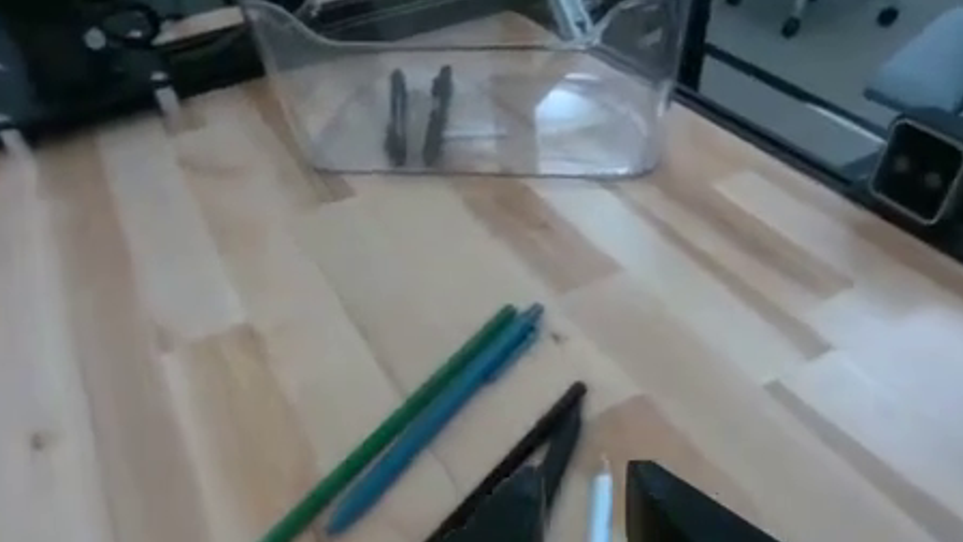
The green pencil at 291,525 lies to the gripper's left.
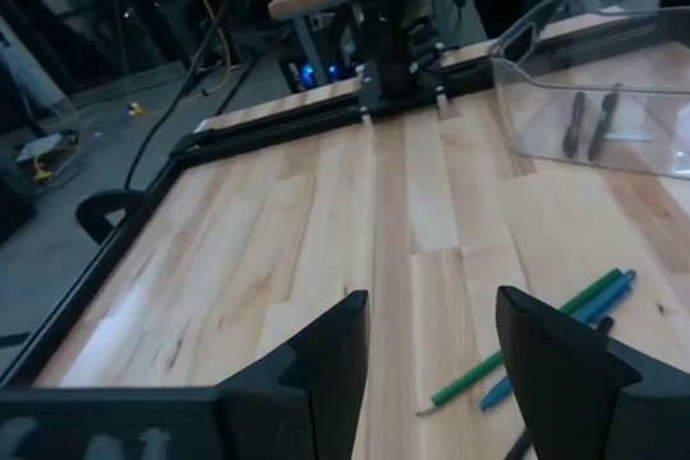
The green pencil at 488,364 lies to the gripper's right.
